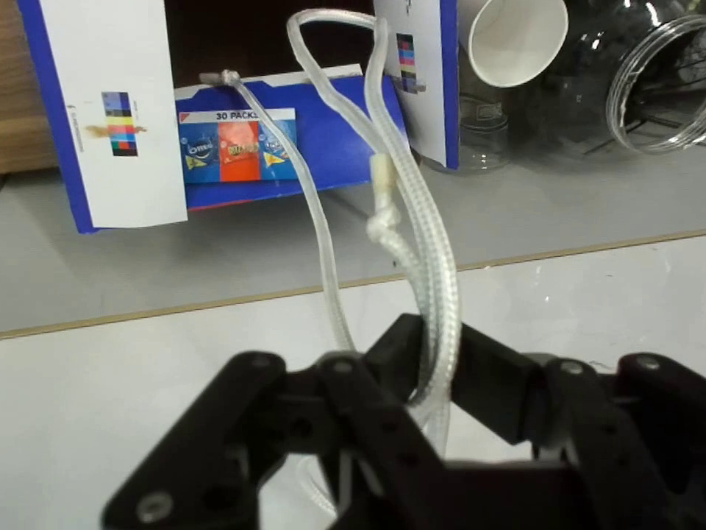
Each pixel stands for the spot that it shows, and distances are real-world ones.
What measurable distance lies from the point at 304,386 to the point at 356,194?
1.443 feet

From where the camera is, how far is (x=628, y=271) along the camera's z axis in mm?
460

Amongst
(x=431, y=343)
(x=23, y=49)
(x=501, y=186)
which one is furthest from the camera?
(x=501, y=186)

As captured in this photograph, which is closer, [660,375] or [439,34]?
[660,375]

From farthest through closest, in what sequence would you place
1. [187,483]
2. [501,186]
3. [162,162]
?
[501,186]
[162,162]
[187,483]

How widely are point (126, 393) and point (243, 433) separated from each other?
0.943 ft

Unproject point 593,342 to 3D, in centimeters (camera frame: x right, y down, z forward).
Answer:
(17.1, 5.6, 39.5)

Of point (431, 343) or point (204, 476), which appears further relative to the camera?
point (431, 343)

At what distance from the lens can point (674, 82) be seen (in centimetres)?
63.0

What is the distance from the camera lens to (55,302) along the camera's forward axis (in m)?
0.420

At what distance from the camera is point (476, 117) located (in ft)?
1.892

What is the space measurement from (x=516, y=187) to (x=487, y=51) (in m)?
0.144

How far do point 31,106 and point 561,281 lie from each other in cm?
51.4

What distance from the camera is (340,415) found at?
0.353ft

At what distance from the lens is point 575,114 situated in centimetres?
57.0

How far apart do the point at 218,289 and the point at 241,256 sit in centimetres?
4.4

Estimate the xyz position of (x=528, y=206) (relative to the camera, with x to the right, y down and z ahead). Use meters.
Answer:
(0.174, -0.058, 0.547)

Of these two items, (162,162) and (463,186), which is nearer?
(162,162)

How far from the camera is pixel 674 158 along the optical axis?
0.626 metres

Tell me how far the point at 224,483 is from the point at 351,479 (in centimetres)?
2.7

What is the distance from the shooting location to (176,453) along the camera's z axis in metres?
0.093

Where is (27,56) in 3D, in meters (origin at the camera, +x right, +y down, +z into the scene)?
(-0.301, -0.193, 0.488)

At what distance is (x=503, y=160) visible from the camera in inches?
23.92
